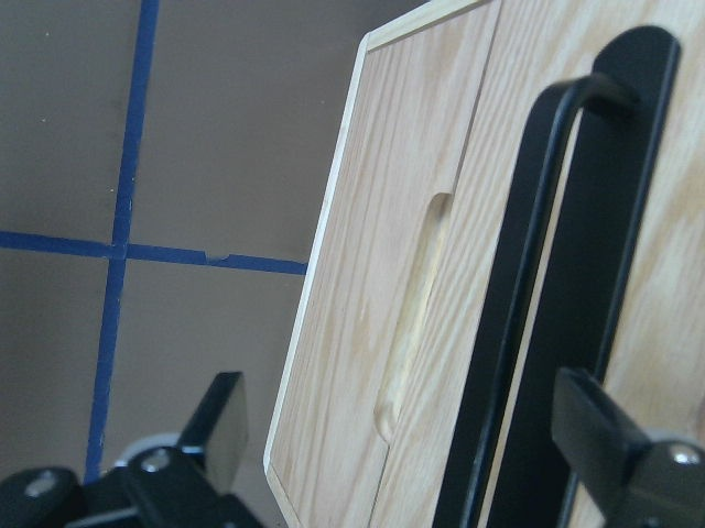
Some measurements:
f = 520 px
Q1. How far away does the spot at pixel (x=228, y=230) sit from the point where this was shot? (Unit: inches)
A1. Looks like 14.2 inches.

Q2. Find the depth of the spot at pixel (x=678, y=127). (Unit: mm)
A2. It's about 148 millimeters away.

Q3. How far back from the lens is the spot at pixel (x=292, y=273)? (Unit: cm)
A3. 38.5 centimeters, roughly.

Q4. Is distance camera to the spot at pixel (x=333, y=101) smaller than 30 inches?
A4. Yes

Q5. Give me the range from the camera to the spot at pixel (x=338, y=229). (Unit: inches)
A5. Around 13.7 inches.

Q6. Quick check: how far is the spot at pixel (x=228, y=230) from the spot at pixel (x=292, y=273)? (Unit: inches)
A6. About 2.3 inches apart.

